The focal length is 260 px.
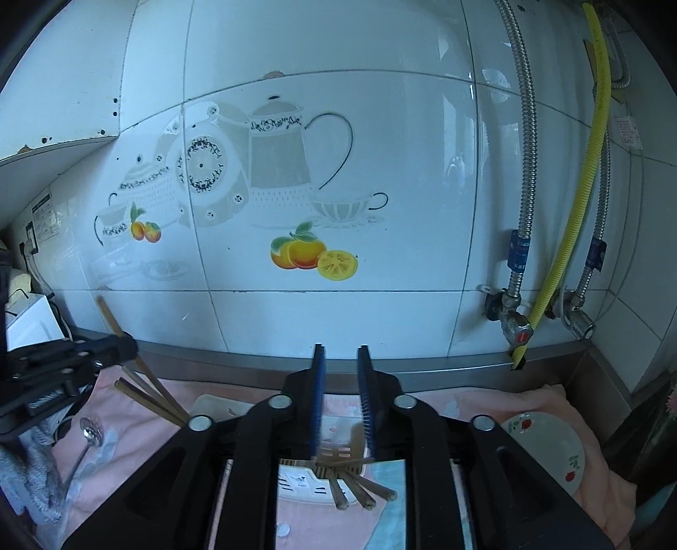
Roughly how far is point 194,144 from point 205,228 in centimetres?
10.5

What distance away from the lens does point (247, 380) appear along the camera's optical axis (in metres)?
0.36

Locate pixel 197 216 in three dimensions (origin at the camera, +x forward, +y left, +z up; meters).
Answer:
(0.275, 0.170, 0.086)

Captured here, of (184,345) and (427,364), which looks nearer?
(427,364)

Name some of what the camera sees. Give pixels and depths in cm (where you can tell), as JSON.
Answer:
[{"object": "metal spoon", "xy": [91, 435]}, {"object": "pink cloth", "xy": [528, 401], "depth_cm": 31.0}, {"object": "blurred chopstick", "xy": [357, 490]}, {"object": "holder", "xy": [305, 482], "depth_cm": 21.3}, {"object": "small flowered plate", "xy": [546, 448]}, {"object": "yellow hose", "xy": [580, 203]}]

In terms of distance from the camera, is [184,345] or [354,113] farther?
[184,345]

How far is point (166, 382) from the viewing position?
0.38m

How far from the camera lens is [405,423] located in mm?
74

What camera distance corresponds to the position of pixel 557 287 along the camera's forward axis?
26.7cm

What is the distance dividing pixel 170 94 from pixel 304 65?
0.553 feet

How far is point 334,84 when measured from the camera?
0.662 feet

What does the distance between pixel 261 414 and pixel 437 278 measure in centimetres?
26.6

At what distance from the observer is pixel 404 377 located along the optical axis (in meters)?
0.33

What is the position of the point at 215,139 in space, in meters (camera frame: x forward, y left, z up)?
(0.232, 0.136, 0.164)

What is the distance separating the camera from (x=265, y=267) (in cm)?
30.1

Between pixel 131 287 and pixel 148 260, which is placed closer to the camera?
pixel 148 260

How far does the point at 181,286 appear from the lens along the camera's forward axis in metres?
0.32

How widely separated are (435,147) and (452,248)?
0.371 feet
